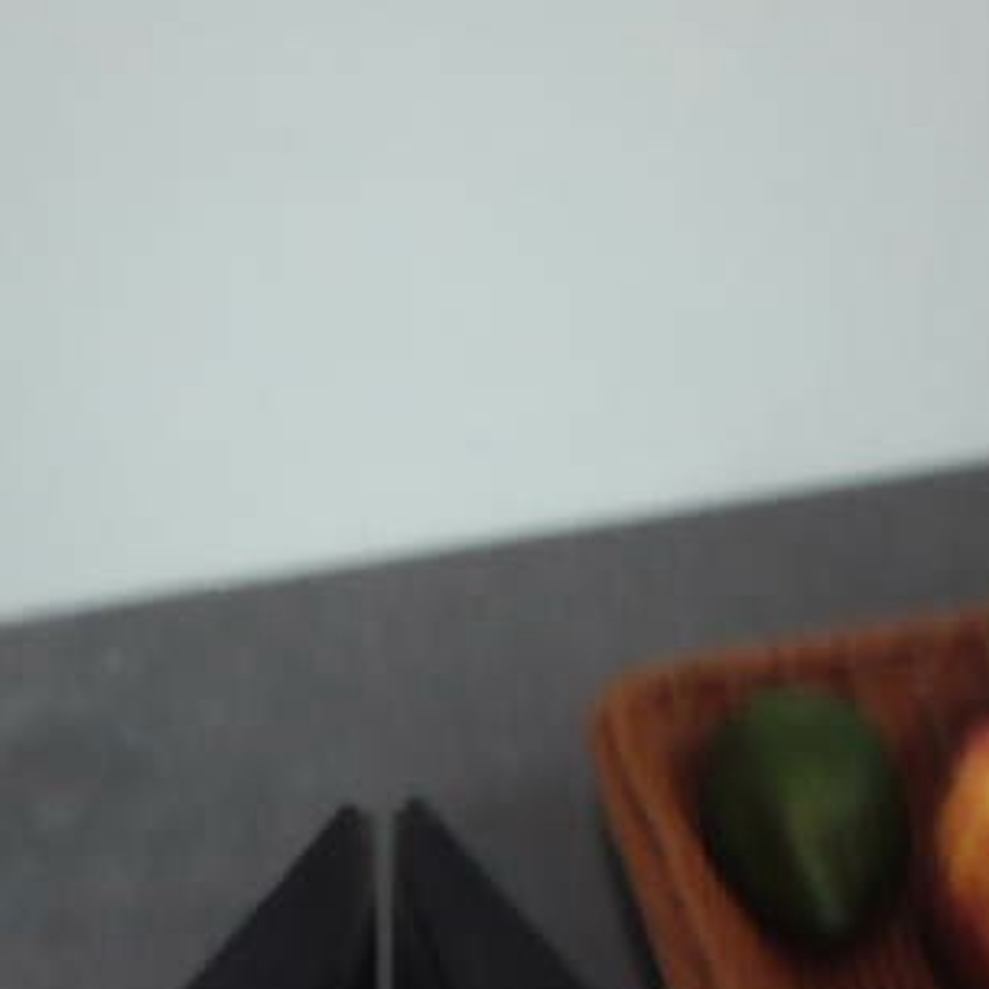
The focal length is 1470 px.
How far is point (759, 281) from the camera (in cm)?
71.8
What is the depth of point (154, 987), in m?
0.46
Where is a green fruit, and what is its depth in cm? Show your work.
Position in the image: (808, 814)
Edge pixels: (801, 684), (801, 954)
Span in pixels = 954 - 684 = 270 px
True span ≈ 7.5 cm
Distance from the camera = focal length × true span / span in pixels = 1470 × 7.5 / 270 = 40.8 cm
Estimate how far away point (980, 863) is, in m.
0.35
